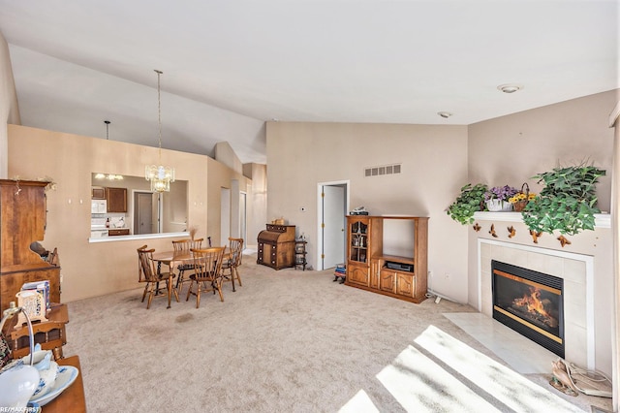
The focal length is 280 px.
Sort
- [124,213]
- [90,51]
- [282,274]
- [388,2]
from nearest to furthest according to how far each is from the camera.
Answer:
[388,2] < [90,51] < [282,274] < [124,213]

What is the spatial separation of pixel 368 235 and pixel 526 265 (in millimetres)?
2243

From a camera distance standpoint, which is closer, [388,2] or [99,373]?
[388,2]

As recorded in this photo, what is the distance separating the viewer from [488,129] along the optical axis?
3.91 metres

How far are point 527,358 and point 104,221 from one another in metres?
9.05

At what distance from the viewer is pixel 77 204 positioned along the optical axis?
457 cm

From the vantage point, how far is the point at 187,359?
276 cm

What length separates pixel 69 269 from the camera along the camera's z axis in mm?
4488

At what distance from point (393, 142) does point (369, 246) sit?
191cm

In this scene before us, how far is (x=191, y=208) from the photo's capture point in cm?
595

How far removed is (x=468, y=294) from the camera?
4254mm

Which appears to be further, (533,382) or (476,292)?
(476,292)

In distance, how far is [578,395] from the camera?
225 cm

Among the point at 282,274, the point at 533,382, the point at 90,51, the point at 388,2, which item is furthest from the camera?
the point at 282,274

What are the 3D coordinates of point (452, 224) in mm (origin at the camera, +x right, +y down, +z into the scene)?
(2223, 279, 4426)

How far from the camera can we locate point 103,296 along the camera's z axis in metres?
4.70

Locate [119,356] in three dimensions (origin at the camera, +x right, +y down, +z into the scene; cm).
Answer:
(-188, 148, 281)

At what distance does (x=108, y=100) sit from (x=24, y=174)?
2.15 metres

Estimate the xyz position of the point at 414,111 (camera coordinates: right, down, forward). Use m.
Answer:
(1.43, -1.30, 3.92)

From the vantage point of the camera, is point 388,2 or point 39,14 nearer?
point 388,2

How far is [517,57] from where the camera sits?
2.18 metres

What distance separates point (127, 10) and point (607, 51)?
370 cm

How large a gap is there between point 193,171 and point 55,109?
2.86 metres
